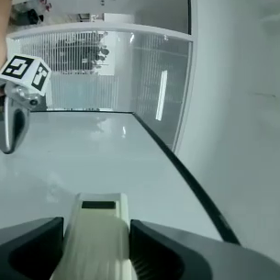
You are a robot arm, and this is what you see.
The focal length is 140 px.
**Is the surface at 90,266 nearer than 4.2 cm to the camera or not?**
no

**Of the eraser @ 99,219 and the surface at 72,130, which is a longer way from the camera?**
surface at 72,130

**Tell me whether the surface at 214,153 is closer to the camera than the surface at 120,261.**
no

